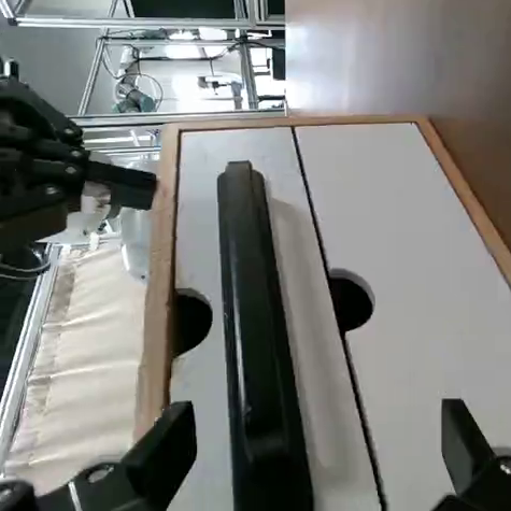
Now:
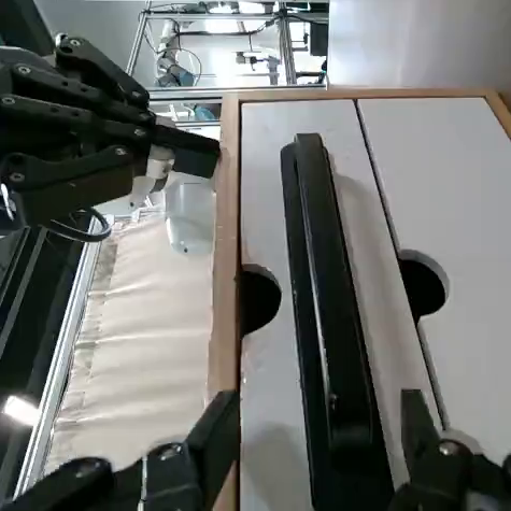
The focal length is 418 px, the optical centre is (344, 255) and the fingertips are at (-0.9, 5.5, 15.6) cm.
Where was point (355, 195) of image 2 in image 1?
[289, 218]
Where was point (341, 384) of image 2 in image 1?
[257, 396]
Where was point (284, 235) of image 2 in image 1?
[218, 258]
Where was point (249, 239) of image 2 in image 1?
[183, 264]
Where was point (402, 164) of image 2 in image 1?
[335, 187]
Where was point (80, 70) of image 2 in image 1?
[9, 110]
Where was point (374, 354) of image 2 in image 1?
[300, 368]
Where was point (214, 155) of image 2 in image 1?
[151, 187]
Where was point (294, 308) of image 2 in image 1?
[224, 327]
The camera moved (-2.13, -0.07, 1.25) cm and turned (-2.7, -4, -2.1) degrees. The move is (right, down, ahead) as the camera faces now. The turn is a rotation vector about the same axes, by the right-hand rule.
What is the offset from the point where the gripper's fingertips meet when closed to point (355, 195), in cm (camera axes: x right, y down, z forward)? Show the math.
In image 1: (289, 218)
Lens distortion: small
Corrected for the turn = (289, 218) rotated by (2.7, 4, 2.1) degrees = (320, 197)
Disparity in x = 320 − 355 = -35 px
Pixels from centre = 320 − 344 = -24 px
Depth = (focal length × move right − pixels from centre × move ahead) ÷ disparity = (418 × (-2.13) − (-24) × 1.25) ÷ (-35) = (-890.34 − (-30)) ÷ (-35) = -860.34 ÷ (-35) = 24.6 cm
Right of the camera = (x − centre x) × depth ÷ focal length = (355 − 344) × 24.6 ÷ 418 = 0.6 cm
Down from the camera = (y − centre y) × depth ÷ focal length = (195 − 255) × 24.6 ÷ 418 = -3.5 cm
From the fingertips = (right, down, depth) − fingertips = (0.6, -3.5, 24.6) − (-0.9, 5.5, 15.6) = (1.5, -9.0, 9.0) cm
If I closed now, would that point be between the fingertips? no
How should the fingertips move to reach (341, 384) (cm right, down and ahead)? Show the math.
In image 1: (257, 396)
Lens distortion: small
Corrected for the turn = (257, 396) rotated by (2.7, 4, 2.1) degrees = (283, 370)
Disparity in x = 283 − 341 = -58 px
Pixels from centre = 283 − 344 = -61 px
Depth = (focal length × move right − pixels from centre × move ahead) ÷ disparity = (418 × (-2.13) − (-61) × 1.25) ÷ (-58) = (-890.34 − (-76.25)) ÷ (-58) = -814.09 ÷ (-58) = 14.0 cm
Right of the camera = (x − centre x) × depth ÷ focal length = (341 − 344) × 14.0 ÷ 418 = -0.1 cm
Down from the camera = (y − centre y) × depth ÷ focal length = (384 − 255) × 14.0 ÷ 418 = 4.3 cm
From the fingertips = (right, down, depth) − fingertips = (-0.1, 4.3, 14.0) − (-0.9, 5.5, 15.6) = (0.8, -1.2, -1.6) cm
If I closed now, would that point be between the fingertips? maybe
